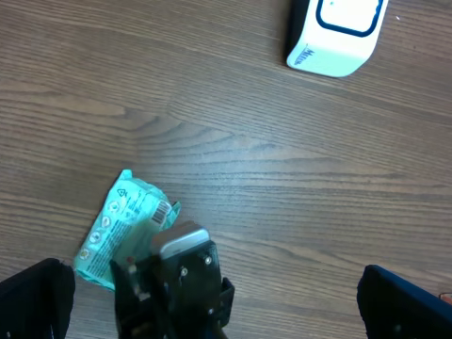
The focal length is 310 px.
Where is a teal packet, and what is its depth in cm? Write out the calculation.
Position in the image: (137, 213)
Edge pixels: (91, 282), (154, 186)
Size in pixels = √((154 − 91)² + (282 − 186)²) = 115 px
Actual size ≈ 11.8 cm
Depth = focal length × actual size / size in pixels = 310 × 11.8 / 115 = 31.8 cm
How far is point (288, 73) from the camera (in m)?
0.391
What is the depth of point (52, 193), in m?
0.338
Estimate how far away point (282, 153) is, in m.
0.384
